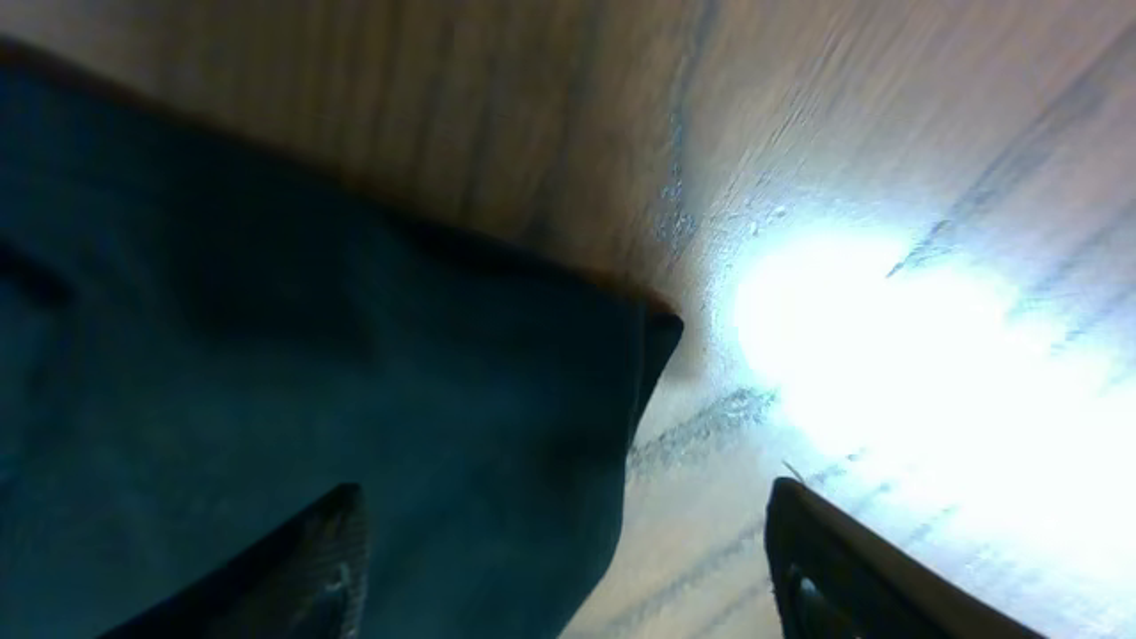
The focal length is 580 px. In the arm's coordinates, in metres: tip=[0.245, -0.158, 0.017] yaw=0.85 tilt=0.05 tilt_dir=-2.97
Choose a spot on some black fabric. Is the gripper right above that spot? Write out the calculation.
Black fabric: at (274, 345)
Going straight down, the gripper lands at: (567, 438)
Error right in the picture ≈ -0.058 m
Error up in the picture ≈ 0.019 m
Picture right, in the arm's axes = (cos(yaw), sin(yaw)) = (cos(0.85), sin(0.85)) = (0.660, 0.751)
Picture up, in the arm's axes = (-sin(yaw), cos(yaw)) = (-0.751, 0.660)
Move = error right * picture right + error up * picture up = -0.058 * (0.660, 0.751) + 0.019 * (-0.751, 0.660) = (-0.053, -0.031) m
New position = tip + move = (0.245, -0.158) + (-0.053, -0.031) = (0.192, -0.189) m
Length of the move = sqrt((-0.053)^2 + (-0.031)^2) = 0.061 m
Lined up (within 0.02 m)? 0.061 >= 0.02, so no
